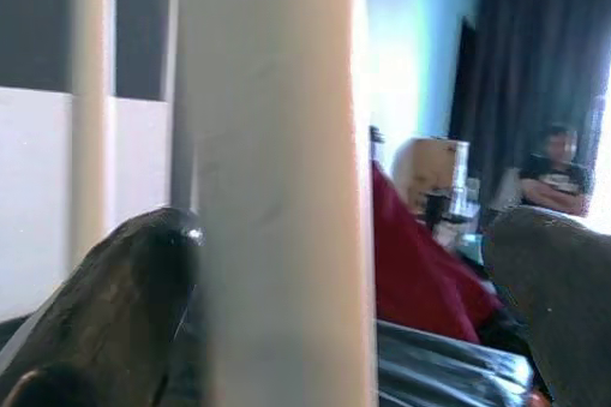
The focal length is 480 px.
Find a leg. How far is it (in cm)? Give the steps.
Location: (274, 190)
Endpoints: (198, 192), (366, 183)
Apparent size = √((366 − 198)² + (192 − 183)²) = 168 px
Actual size ≈ 2.8 cm
Distance from the camera = focal length × actual size / apparent size = 480 × 2.8 / 168 = 8.0 cm
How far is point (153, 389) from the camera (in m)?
0.074
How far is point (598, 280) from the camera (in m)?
0.068
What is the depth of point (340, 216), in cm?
7.5
